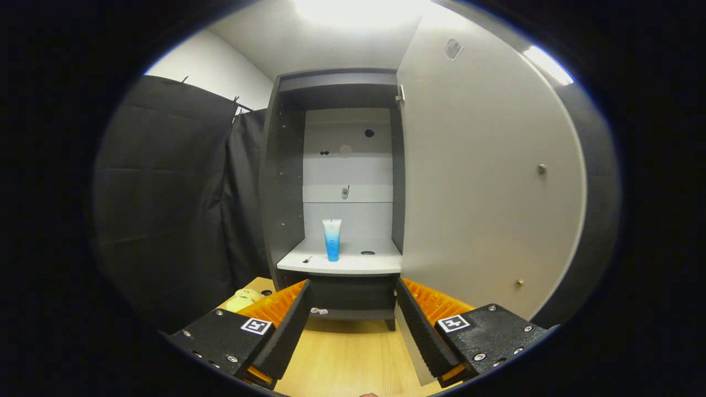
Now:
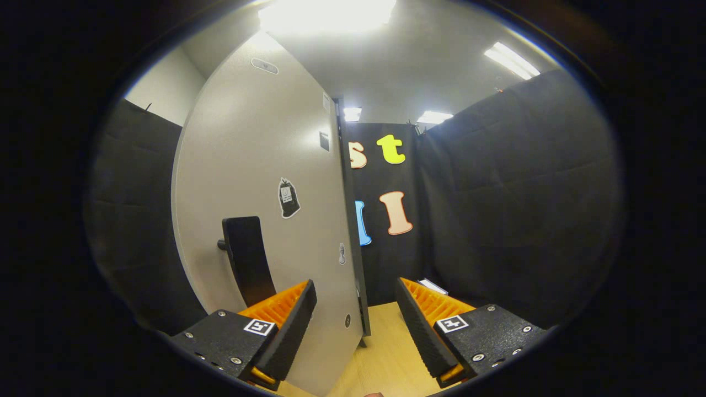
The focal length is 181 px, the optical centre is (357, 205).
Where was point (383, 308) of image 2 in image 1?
hidden
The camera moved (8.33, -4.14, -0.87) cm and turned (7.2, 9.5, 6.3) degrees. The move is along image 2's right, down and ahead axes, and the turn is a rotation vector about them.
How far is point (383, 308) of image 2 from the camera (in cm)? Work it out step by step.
Same point in image 1: hidden, so can't triangulate
Depth ≈ 77.7 cm
